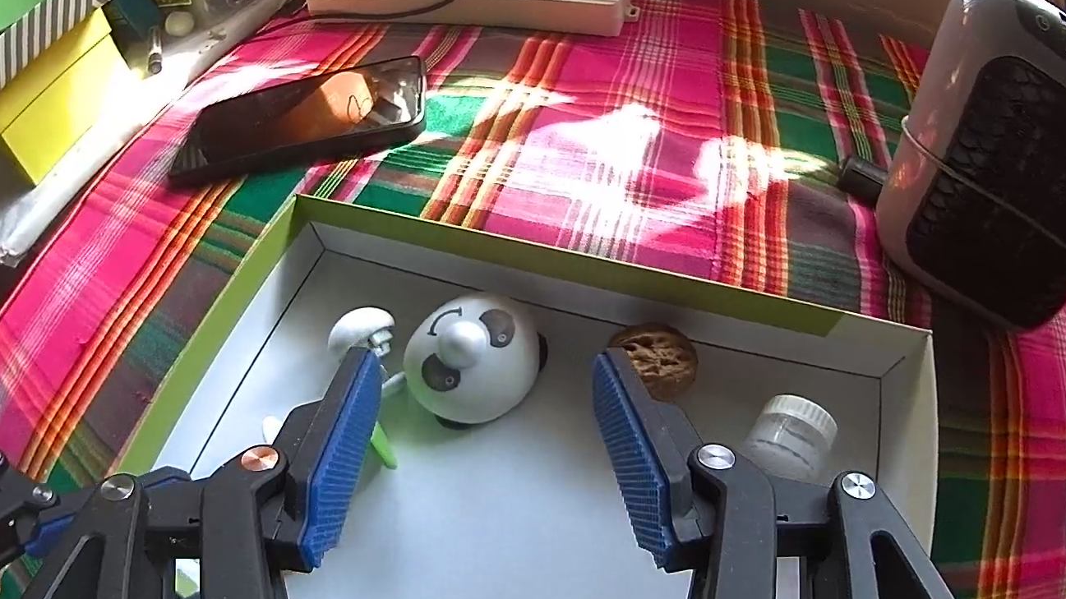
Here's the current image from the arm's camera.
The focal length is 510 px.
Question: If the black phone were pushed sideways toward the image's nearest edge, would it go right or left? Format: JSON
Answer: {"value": "left"}

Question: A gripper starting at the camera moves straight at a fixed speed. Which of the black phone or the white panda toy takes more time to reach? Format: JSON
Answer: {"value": "the black phone"}

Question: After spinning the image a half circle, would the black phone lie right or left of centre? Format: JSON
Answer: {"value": "right"}

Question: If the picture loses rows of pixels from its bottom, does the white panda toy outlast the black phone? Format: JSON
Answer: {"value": "no"}

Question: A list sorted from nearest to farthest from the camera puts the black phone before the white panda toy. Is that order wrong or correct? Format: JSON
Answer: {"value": "wrong"}

